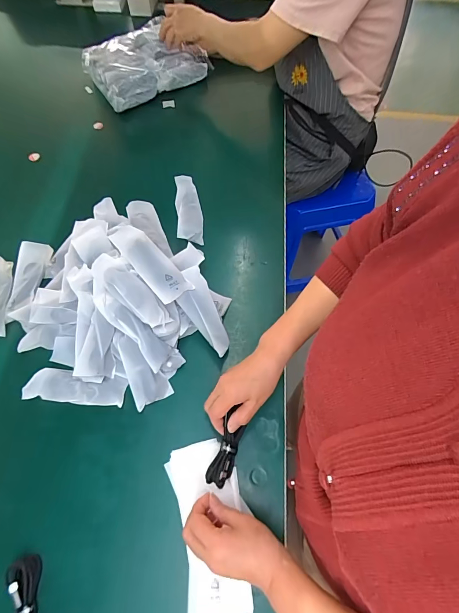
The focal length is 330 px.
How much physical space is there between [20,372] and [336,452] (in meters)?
0.506

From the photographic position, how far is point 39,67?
96.7 cm

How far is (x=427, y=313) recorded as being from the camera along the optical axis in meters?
0.191

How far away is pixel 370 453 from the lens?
201mm

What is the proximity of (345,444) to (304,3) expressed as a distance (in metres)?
0.761

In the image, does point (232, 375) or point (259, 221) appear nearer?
point (232, 375)

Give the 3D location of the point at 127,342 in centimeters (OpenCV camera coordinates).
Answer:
(-15.9, 5.6, 50.2)

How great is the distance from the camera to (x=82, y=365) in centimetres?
49.6

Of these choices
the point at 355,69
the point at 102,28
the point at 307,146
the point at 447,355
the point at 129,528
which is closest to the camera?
the point at 447,355

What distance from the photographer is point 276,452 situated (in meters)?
0.491

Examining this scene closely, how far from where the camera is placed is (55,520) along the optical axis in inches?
17.66

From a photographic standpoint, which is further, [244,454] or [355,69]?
[355,69]

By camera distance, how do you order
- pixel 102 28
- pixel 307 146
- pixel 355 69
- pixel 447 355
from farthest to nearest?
pixel 102 28 > pixel 307 146 > pixel 355 69 > pixel 447 355

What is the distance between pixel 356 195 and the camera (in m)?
1.009

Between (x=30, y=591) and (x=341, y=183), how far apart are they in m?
1.131

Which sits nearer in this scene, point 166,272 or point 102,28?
point 166,272

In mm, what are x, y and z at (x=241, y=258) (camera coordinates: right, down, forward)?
(24, -94, 642)

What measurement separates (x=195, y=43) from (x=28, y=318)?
2.675ft

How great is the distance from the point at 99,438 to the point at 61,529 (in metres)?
0.122

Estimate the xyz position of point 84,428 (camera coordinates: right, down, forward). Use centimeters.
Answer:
(-22.2, 18.6, 49.3)

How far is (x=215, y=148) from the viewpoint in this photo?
1.037 meters

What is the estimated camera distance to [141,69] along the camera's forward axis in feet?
2.639

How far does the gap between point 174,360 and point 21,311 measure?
0.869ft
